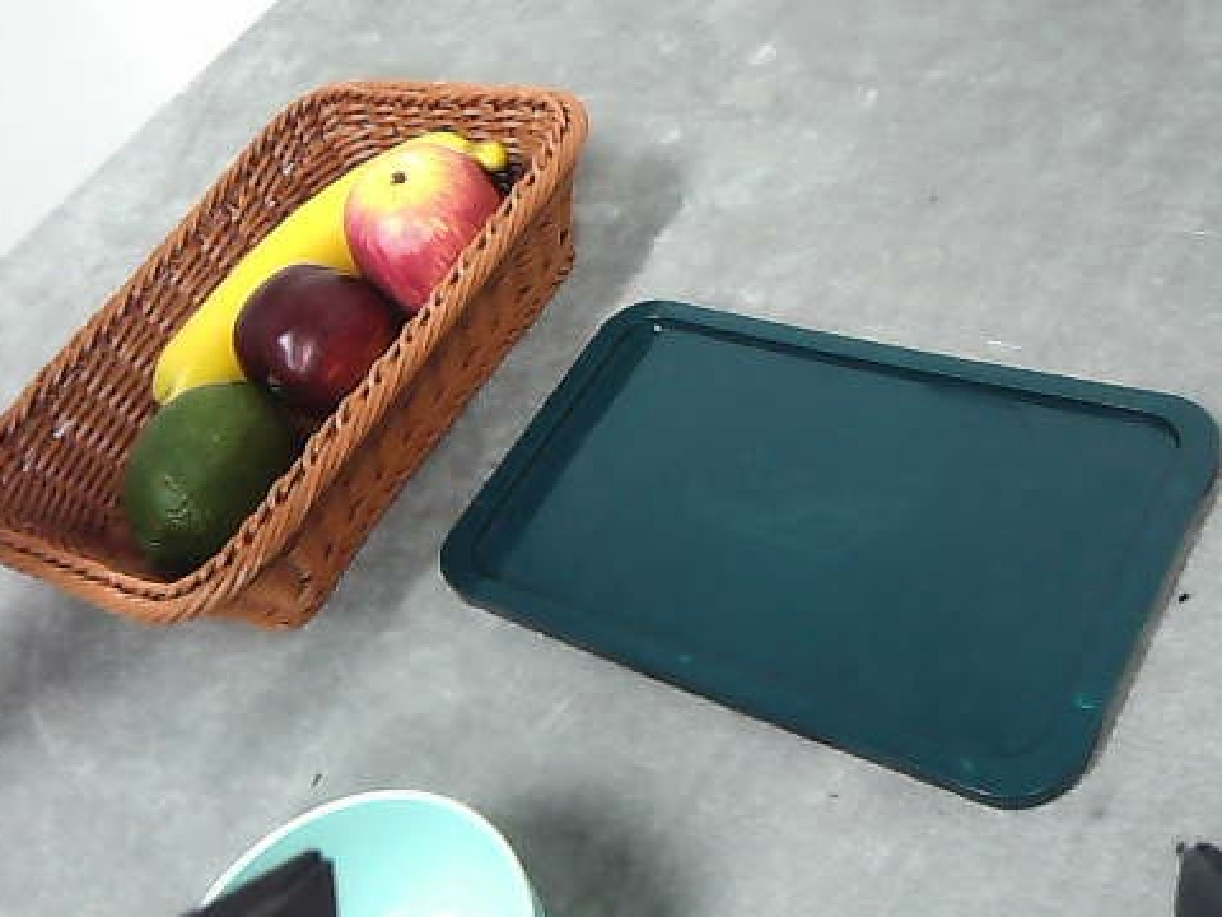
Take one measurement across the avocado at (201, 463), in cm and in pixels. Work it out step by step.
Physical size ≈ 7.9 cm
Edges: (136, 542), (263, 390)
Size in the image = sqrt((263 - 136)^2 + (542 - 390)^2) = 198 px
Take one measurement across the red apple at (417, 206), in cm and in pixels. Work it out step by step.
Physical size ≈ 7.0 cm
Edges: (364, 275), (463, 149)
Size in the image = sqrt((463 - 364)^2 + (275 - 149)^2) = 160 px
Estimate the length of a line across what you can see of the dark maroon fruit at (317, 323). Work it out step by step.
Physical size ≈ 5.8 cm
Edges: (266, 386), (355, 278)
Size in the image = sqrt((355 - 266)^2 + (386 - 278)^2) = 140 px
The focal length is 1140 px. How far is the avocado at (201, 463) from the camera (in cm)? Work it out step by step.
Depth = focal length * physical size / size in the image = 1140 * 7.9 / 198 = 45.5 cm
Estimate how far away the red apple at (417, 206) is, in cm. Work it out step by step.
Depth = focal length * physical size / size in the image = 1140 * 7.0 / 160 = 49.9 cm
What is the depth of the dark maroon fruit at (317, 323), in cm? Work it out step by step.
Depth = focal length * physical size / size in the image = 1140 * 5.8 / 140 = 47.2 cm
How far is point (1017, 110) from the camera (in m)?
0.519
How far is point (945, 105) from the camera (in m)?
0.536
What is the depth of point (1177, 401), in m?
0.397
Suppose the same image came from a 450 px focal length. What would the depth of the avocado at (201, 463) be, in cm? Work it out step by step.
Depth = focal length * physical size / size in the image = 450 * 7.9 / 198 = 18.0 cm
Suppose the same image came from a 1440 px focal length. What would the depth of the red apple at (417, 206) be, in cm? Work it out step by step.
Depth = focal length * physical size / size in the image = 1440 * 7.0 / 160 = 63.0 cm
